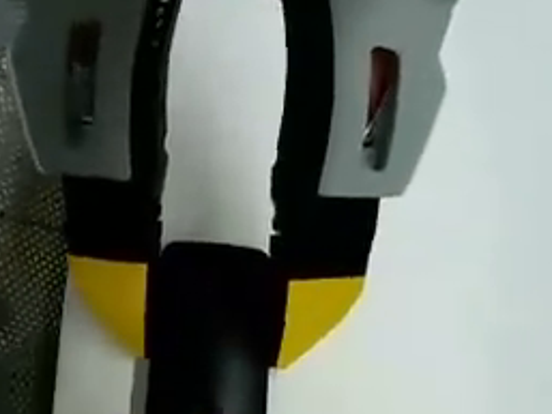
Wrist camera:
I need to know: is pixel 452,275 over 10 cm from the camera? yep
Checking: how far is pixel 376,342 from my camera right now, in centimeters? around 15.7 cm
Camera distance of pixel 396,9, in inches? around 3.2 in
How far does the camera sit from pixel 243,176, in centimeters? around 17.8 cm
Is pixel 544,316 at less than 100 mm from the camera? nope
